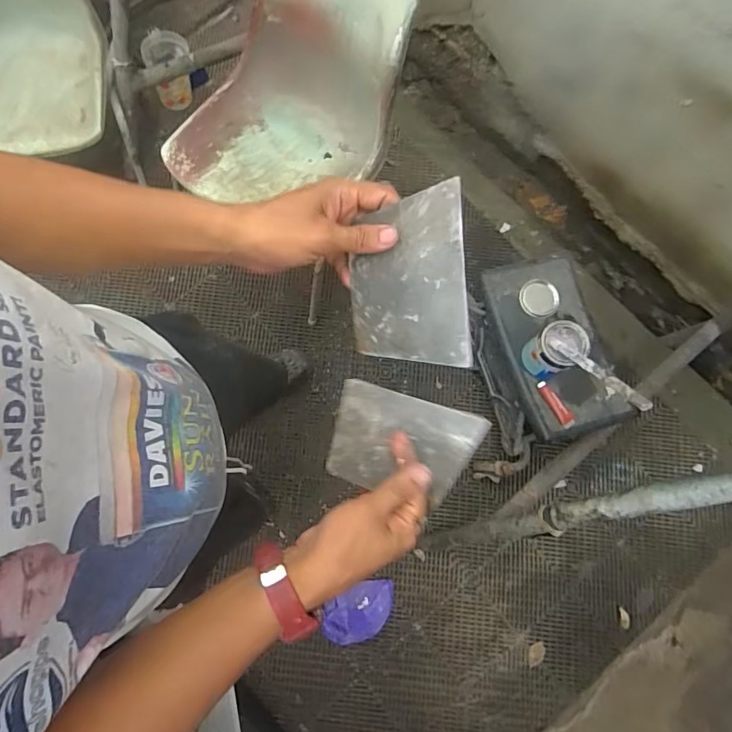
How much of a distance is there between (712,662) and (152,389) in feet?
5.756

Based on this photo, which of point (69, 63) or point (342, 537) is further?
point (69, 63)

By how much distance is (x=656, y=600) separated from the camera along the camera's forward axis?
137.3 centimetres

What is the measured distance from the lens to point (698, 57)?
4.010 feet

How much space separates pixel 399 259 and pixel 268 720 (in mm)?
1318

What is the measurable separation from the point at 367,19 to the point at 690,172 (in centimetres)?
93.9

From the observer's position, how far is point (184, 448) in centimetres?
39.4

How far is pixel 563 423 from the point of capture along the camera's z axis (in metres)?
1.172

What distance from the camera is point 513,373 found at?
48.64 inches

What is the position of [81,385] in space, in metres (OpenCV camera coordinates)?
(-0.181, 0.013, 0.289)

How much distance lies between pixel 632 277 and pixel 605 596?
1075mm

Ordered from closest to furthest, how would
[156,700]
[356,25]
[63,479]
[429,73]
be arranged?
[63,479] → [156,700] → [356,25] → [429,73]

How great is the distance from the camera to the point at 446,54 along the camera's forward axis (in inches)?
70.51

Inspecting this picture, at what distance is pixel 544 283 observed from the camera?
4.071ft

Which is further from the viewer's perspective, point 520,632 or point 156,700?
point 520,632

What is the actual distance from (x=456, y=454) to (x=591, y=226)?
1.665 metres

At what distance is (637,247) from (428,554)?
1.214m

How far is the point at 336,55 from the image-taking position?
111.6cm

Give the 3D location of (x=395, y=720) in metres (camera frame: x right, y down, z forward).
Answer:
(0.072, 0.941, 1.270)

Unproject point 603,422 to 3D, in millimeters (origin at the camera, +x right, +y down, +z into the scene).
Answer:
(543, 135, 1183)

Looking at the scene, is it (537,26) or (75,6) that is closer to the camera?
(75,6)

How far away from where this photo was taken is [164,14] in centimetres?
176.1

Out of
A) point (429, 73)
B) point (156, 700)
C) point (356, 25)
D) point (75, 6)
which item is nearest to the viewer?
point (156, 700)
